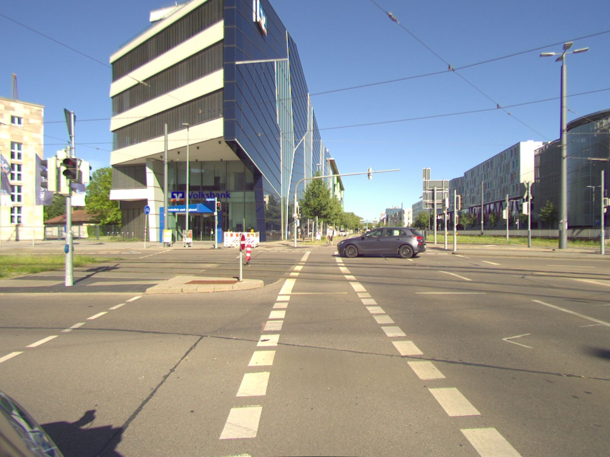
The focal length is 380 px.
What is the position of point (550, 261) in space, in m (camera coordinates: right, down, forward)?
(10.39, 1.37, 15.67)

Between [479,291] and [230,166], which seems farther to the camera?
[230,166]

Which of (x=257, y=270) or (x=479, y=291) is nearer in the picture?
(x=479, y=291)

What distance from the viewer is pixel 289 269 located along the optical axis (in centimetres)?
1343

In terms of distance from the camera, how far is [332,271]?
41.1 ft

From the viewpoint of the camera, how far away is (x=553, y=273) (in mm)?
11608

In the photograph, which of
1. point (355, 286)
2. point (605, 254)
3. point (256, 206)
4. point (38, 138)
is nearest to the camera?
point (355, 286)

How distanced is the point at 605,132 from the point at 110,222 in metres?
97.9

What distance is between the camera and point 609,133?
243 ft

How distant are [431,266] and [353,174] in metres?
15.2

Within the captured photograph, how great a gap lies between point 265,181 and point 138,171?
14.8 metres

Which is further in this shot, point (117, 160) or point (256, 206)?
point (117, 160)

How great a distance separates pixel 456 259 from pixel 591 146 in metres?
82.3

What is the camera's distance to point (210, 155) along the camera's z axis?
36203mm

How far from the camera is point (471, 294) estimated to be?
786cm

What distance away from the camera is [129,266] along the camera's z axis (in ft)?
50.5

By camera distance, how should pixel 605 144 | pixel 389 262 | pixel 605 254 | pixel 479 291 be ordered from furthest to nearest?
pixel 605 144, pixel 605 254, pixel 389 262, pixel 479 291

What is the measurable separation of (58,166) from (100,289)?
3416 mm

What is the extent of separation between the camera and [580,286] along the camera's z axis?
876 cm

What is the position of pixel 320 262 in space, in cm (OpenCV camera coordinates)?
(69, 145, 1671)

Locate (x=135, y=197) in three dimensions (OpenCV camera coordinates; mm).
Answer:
(-18251, -3257, 41824)

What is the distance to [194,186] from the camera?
40.5 meters

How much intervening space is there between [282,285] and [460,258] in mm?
11056
